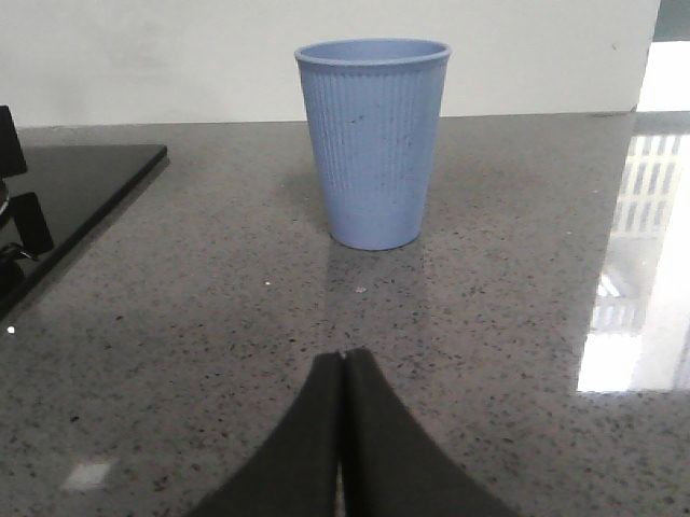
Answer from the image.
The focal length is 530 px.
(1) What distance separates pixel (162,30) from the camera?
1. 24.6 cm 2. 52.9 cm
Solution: 2
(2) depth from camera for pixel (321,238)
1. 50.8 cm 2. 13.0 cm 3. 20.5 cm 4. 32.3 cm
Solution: 4
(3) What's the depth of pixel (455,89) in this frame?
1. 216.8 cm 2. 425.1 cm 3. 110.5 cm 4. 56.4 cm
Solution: 4
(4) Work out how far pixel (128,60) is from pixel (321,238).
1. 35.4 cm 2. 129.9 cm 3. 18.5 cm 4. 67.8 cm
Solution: 1
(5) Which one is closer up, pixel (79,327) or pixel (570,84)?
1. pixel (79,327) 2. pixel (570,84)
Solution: 1
